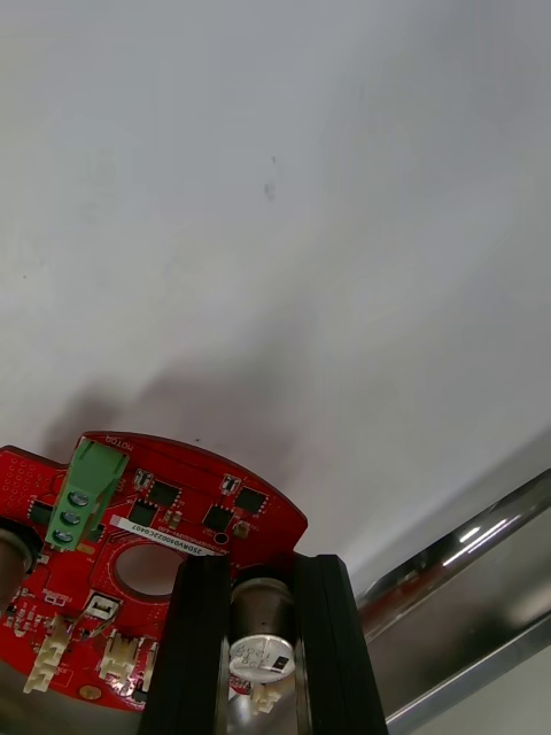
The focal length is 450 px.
Pixel (470,385) is it farther from camera than pixel (175,154)?
Answer: Yes
the depth at pixel (167,213)? Round it. Say it as you would aloud.
Answer: Eleven centimetres
What is the Euclidean distance between pixel (470,385) and pixel (436,391)? Round it. Say it as you would aloud.
Answer: One centimetre
Compute the depth of pixel (265,616) in camera coordinates. Round it. Say it as you would aloud.
Answer: Nine centimetres
How far back from the lens is pixel (522,179)? Round it. Say it as you would aloud.
Answer: Eleven centimetres
How far away does pixel (535,109) sit from the point where this was shot? Round it. Say it as you would aloud.
Answer: Ten centimetres
Less than 10 centimetres between the lens and pixel (436,391)?
Answer: No
